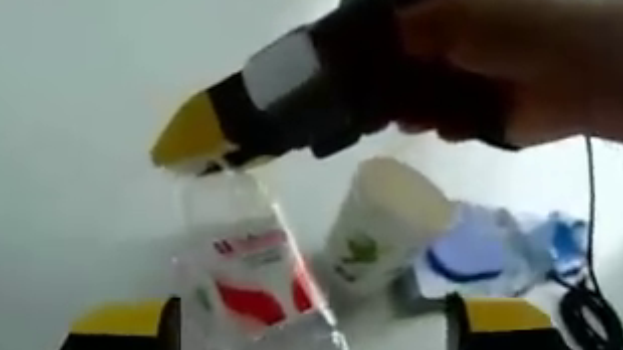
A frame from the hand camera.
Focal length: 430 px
1. check: width of the paper cup < 0.027m? Return a boolean.
False
2. Camera distance of the paper cup? Roughly is fine. Tell me briefly.
Depth: 0.24m.
